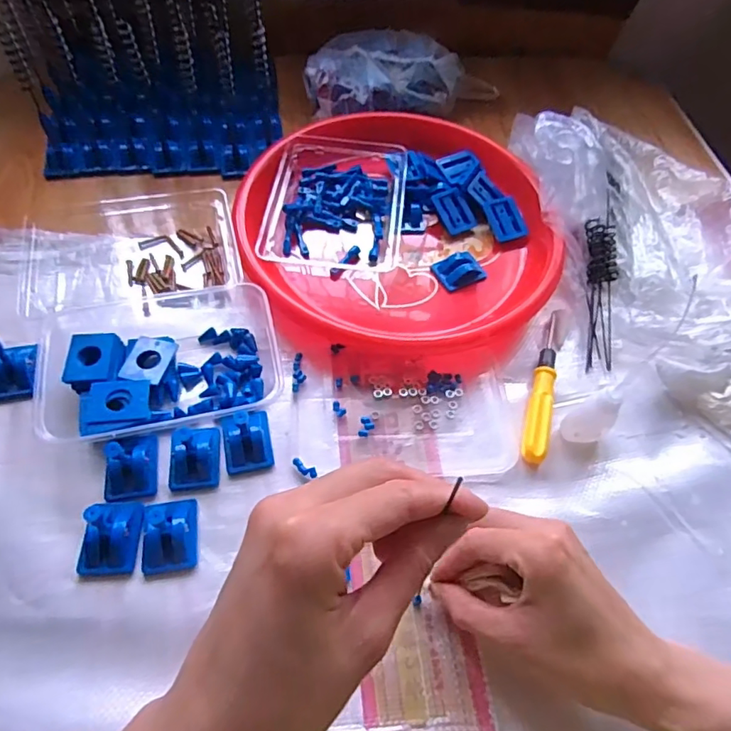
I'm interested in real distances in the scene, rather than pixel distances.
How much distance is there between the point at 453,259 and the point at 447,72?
0.268 m

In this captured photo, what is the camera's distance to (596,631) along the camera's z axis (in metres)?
0.270

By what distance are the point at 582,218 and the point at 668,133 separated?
30.6 centimetres

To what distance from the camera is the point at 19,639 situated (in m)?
0.317

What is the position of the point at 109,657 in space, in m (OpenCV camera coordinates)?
(-0.152, 0.173, 0.318)

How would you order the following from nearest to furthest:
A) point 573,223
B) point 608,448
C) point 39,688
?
point 39,688 → point 608,448 → point 573,223

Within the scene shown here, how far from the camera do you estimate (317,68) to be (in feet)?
1.838

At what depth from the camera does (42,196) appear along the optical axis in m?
0.512

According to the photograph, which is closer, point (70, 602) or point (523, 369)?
point (70, 602)

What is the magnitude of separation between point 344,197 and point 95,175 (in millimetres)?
264

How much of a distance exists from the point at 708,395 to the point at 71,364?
1.631 feet

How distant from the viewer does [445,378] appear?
0.423 m

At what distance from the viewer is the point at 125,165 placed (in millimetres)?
537

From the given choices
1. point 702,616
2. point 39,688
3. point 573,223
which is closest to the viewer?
point 39,688

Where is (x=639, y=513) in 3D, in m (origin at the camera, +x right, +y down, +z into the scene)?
(0.197, 0.106, 0.380)

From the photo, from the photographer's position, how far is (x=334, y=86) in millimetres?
556

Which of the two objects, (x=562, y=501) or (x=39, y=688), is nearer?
(x=39, y=688)

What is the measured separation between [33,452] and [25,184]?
0.305 m

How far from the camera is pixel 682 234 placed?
0.471 m

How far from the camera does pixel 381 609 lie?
0.646 ft

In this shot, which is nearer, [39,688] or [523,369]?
[39,688]

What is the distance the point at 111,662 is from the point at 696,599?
373mm

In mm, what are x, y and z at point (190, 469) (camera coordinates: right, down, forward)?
(-122, 72, 365)
